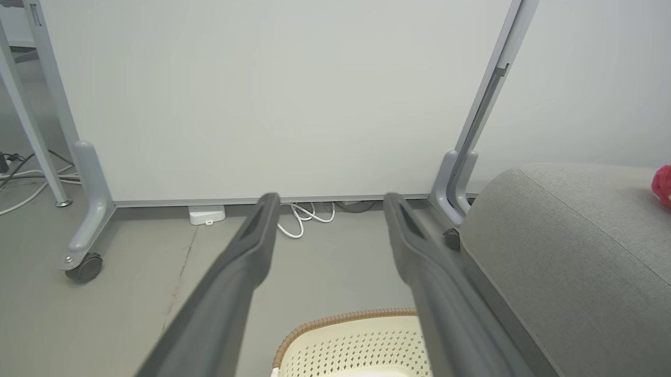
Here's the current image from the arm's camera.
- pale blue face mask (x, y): Not visible.
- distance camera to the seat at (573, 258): 0.418 m.
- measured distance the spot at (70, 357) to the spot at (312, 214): 0.599 m.
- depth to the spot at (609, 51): 0.735 m.
